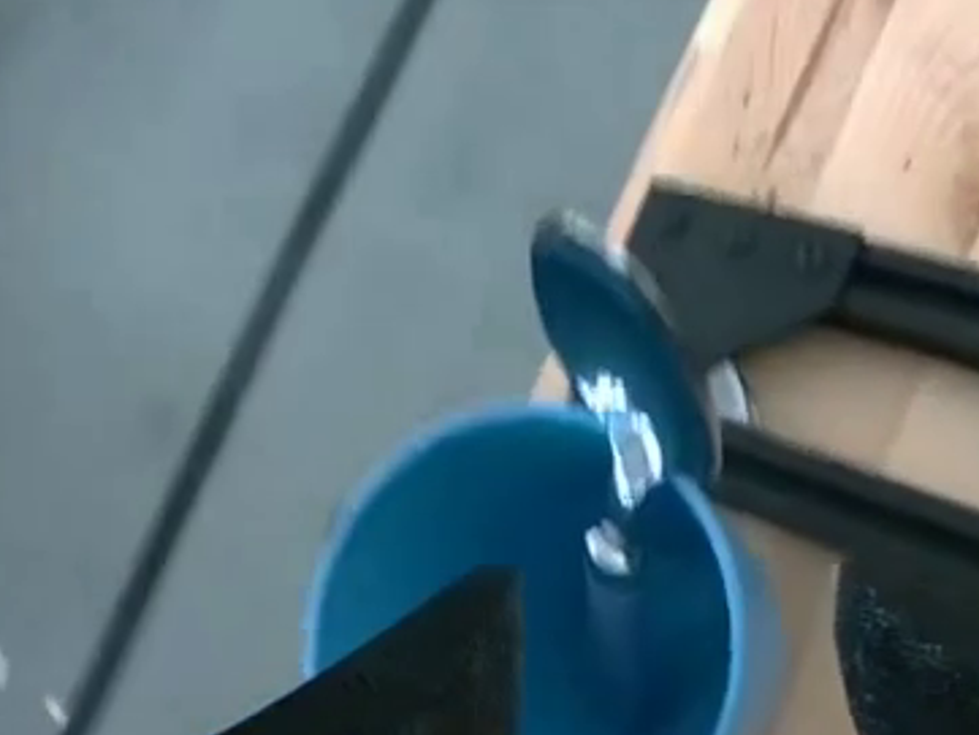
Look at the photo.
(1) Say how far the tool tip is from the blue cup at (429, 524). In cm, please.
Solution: Approximately 7.1 cm.
